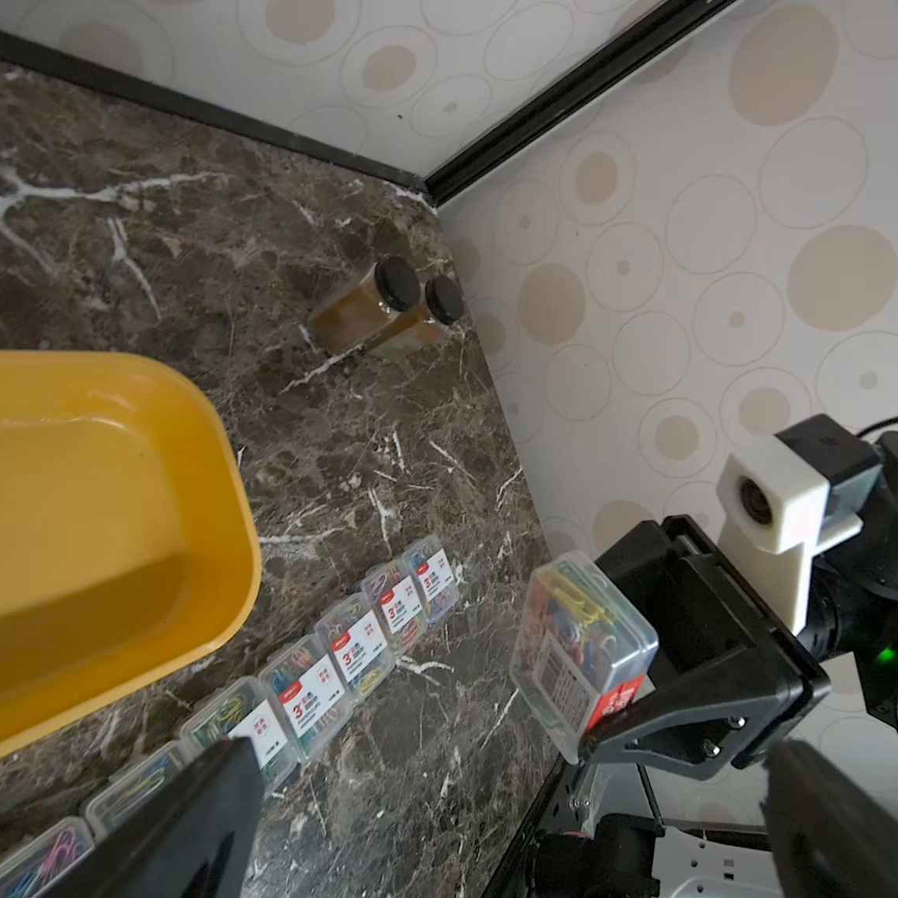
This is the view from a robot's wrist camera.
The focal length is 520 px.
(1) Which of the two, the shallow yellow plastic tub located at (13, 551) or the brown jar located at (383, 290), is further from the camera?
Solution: The brown jar.
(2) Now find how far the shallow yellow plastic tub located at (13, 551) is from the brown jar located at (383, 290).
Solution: It's about 29.1 centimetres.
